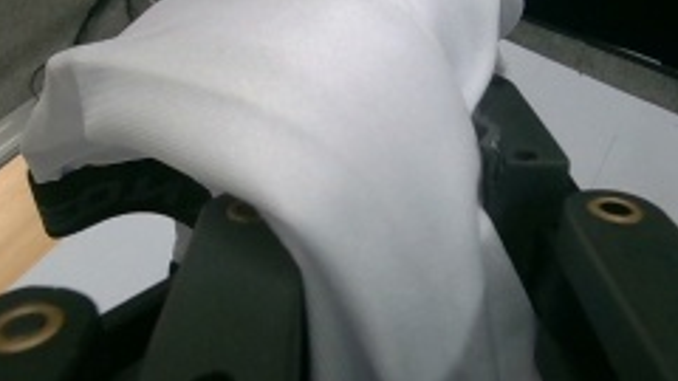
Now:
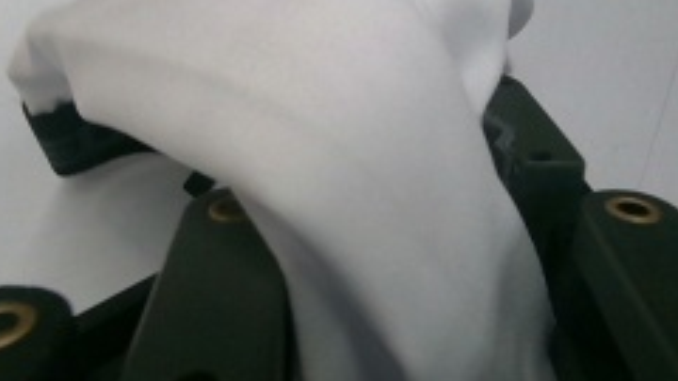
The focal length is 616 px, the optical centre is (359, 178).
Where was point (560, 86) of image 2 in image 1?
hidden
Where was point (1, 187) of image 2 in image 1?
hidden
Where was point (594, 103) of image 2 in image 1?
hidden
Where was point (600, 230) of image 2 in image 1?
on the gripper
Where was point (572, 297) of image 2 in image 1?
on the gripper
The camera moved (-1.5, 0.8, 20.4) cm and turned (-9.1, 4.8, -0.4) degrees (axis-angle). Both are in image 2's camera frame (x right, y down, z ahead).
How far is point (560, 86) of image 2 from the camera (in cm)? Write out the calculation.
In image 1: hidden, so can't triangulate
Estimated depth ≈ 26.4 cm
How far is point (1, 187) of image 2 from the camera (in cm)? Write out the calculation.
In image 1: hidden, so can't triangulate
Estimated depth ≈ 20.1 cm
